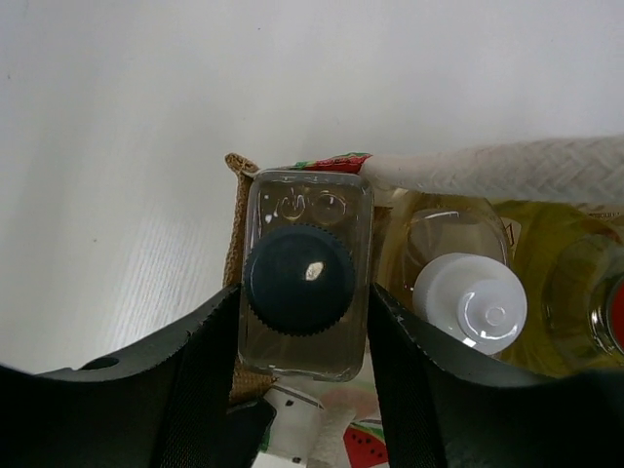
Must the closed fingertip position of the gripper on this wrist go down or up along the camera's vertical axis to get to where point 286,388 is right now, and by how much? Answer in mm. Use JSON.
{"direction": "down", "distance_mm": 52}

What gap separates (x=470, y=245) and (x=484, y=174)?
5.2cm

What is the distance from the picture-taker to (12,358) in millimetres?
308

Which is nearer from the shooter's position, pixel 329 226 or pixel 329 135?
pixel 329 226

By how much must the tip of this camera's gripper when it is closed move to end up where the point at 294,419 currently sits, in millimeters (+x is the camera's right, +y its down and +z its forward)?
(-4, 65, 27)

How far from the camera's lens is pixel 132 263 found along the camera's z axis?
30.5cm

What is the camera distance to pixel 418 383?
0.256 ft

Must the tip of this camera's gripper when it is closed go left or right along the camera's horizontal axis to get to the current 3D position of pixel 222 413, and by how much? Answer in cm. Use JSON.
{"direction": "left", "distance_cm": 2.3}

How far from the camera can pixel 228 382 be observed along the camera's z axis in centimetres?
12.1

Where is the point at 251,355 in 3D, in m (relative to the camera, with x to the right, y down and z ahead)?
(-0.021, 0.041, 0.134)

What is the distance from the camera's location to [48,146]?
1.026 feet

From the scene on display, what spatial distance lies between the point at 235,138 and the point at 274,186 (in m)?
0.19

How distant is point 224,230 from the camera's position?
11.83 inches

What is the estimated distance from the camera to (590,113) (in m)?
0.28

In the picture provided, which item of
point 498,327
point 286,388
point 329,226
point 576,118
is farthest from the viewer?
point 576,118

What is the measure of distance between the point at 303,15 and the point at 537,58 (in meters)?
0.18

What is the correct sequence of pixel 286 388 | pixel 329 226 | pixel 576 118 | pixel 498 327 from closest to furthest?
pixel 498 327 < pixel 329 226 < pixel 286 388 < pixel 576 118

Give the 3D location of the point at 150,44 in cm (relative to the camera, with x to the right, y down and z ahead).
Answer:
(-13.2, -15.8, 31.0)

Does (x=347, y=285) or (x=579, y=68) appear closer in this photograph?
(x=347, y=285)

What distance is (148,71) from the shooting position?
1.014ft

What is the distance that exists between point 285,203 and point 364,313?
47mm

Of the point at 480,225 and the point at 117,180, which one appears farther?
the point at 117,180

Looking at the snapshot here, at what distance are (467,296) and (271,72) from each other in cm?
25.6

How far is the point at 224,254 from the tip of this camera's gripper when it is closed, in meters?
0.16

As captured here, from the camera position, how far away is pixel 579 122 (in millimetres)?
285

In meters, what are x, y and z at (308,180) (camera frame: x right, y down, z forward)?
(-0.001, -0.019, 0.131)

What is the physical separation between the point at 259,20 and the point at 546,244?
272mm
